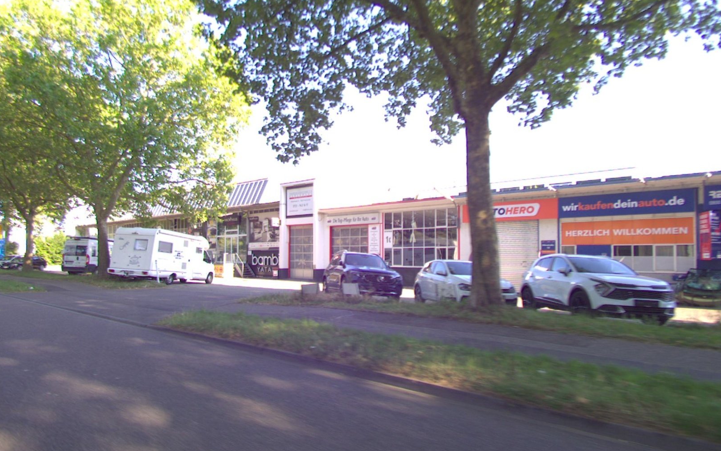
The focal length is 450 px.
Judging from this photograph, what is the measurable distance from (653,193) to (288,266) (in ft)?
79.1

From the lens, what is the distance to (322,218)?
33.0m

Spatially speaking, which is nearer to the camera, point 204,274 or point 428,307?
point 428,307

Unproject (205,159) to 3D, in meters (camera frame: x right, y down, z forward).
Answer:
(-9.34, -3.84, 26.67)

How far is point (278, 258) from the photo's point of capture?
35610mm

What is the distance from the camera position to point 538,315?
26.8ft

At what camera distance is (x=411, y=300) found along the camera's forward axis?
11540 mm

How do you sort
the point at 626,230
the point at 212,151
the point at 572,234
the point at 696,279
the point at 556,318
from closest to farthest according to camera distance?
1. the point at 556,318
2. the point at 696,279
3. the point at 626,230
4. the point at 572,234
5. the point at 212,151

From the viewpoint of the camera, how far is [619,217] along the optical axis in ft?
69.5

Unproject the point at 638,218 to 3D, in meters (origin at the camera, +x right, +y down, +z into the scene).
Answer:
(12.51, -0.30, 20.70)

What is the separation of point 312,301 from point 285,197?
79.9ft

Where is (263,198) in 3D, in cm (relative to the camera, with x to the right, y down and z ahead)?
(-878, -233, 4023)

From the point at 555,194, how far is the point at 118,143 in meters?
20.8

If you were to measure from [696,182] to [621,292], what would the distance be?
13709mm

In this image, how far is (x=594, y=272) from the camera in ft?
32.9

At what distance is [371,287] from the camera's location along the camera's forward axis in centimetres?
1171

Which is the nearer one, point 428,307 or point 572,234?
point 428,307

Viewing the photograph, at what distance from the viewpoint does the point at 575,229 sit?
2230cm

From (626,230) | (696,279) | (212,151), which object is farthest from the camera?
(212,151)

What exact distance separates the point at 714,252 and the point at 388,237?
16.4 metres

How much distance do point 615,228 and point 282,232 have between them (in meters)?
22.5

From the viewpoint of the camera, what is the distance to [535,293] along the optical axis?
12.3m

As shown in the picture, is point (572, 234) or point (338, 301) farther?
point (572, 234)
